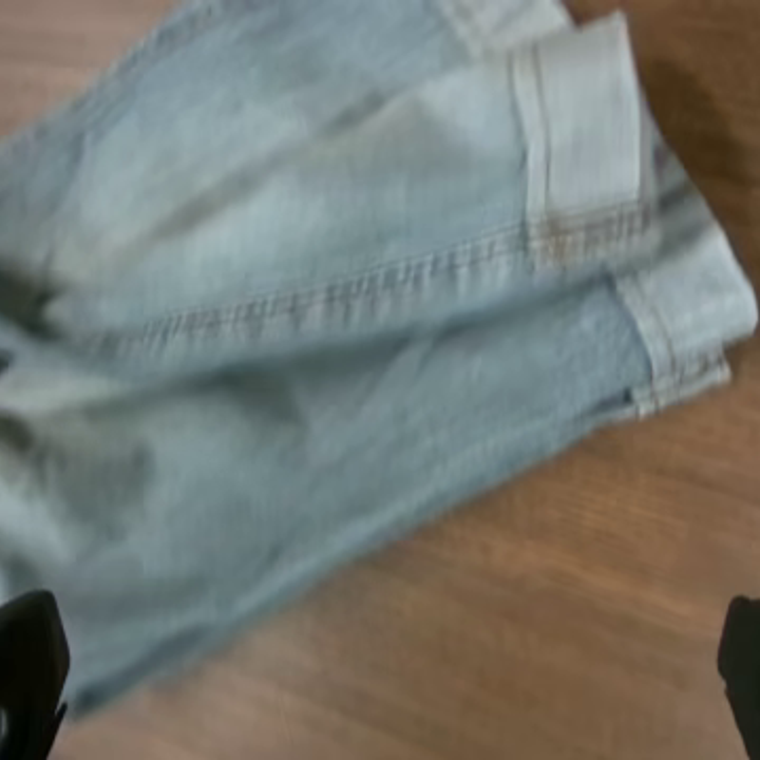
**Check whether the denim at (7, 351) lies right of the TCP.**
No.

**how far till the fingertips are even with the denim
Reply in plain English.**
19.6 cm from the fingertips.

